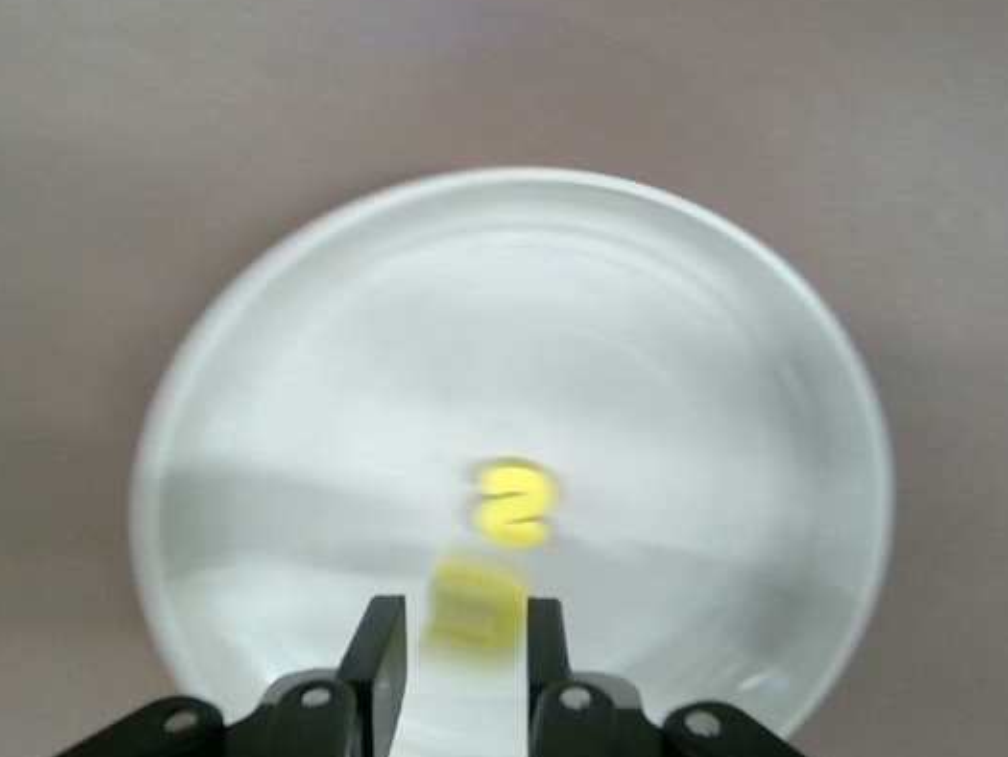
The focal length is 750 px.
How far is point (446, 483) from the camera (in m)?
0.212
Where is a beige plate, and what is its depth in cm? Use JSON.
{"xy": [283, 294], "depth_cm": 18.1}
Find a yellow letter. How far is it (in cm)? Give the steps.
Position in the image: (473, 602)
Edge pixels: (469, 655), (483, 558)
Apparent size = √((483 − 469)² + (655 − 558)²) = 98 px
True size ≈ 2.7 cm
Distance = focal length × true size / apparent size = 750 × 2.7 / 98 = 20.7 cm
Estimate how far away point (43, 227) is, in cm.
19.4
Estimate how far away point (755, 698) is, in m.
0.225
